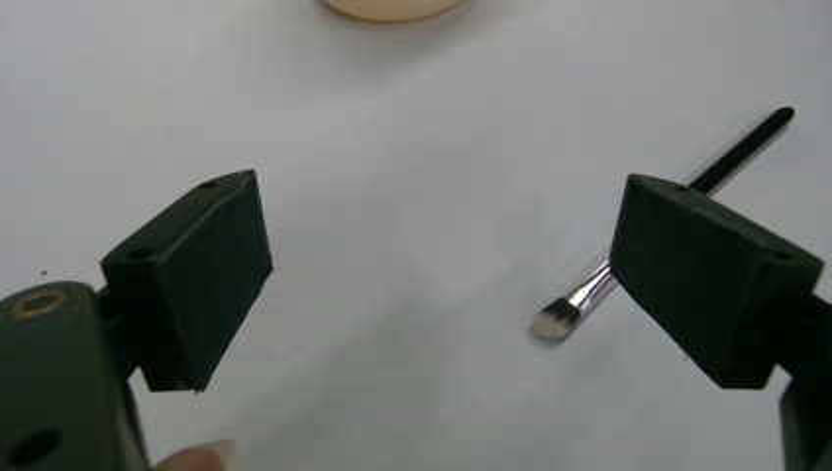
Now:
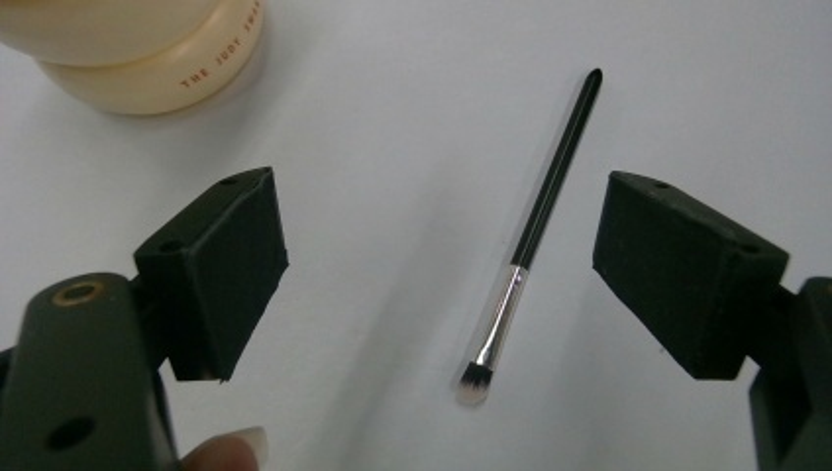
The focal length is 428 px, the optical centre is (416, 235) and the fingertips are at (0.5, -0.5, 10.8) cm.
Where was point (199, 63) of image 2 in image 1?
out of view
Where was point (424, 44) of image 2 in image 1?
[612, 42]
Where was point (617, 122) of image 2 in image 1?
[798, 158]
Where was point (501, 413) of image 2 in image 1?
[583, 359]
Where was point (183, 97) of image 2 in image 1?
[394, 10]
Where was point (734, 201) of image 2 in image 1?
out of view
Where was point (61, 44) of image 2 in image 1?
out of view
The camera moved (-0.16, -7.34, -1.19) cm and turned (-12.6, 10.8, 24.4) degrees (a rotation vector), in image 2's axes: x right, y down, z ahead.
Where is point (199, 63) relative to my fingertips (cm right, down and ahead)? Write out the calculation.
Same point in image 1: out of view, so can't triangulate
Depth ≈ 17.6 cm
Right of the camera = (x − centre x) × depth ÷ focal length = (199 − 416) × 17.6 ÷ 428 = -8.9 cm
Down from the camera = (y − centre y) × depth ÷ focal length = (63 − 235) × 17.6 ÷ 428 = -7.1 cm
From the fingertips = (right, down, depth) − fingertips = (-8.9, -7.1, 17.6) − (0.5, -0.5, 10.8) = (-9.4, -6.6, 6.8) cm
If I closed now, would that point be between the fingertips? no
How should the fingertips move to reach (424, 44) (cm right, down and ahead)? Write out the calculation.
Same point in image 1: (612, 42)
Lens distortion: small
Corrected for the turn = (612, 42) rotated by (12.6, -10.8, -24.4) degrees = (420, -127)
Parallax in y = -127 − 44 = -171 px
Pixels from centre = -127 − 235 = -362 px
Depth = (focal length × move down − pixels from centre × move ahead) ÷ parallax = (428 × (-7.34) − (-362) × (-1.19)) ÷ (-171) = (-3141.52 − 430.78) ÷ (-171) = -3572.3 ÷ (-171) = 20.9 cm
Right of the camera = (x − centre x) × depth ÷ focal length = (424 − 416) × 20.9 ÷ 428 = 0.4 cm
Down from the camera = (y − centre y) × depth ÷ focal length = (44 − 235) × 20.9 ÷ 428 = -9.3 cm
From the fingertips = (right, down, depth) − fingertips = (0.4, -9.3, 20.9) − (0.5, -0.5, 10.8) = (-0.1, -8.8, 10.1) cm
If I closed now, would that point be between the fingertips? no
